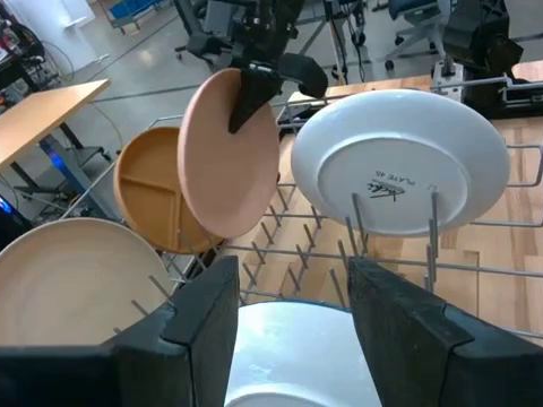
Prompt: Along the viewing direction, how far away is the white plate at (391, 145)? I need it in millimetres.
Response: about 313 millimetres

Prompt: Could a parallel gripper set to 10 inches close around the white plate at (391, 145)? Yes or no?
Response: yes

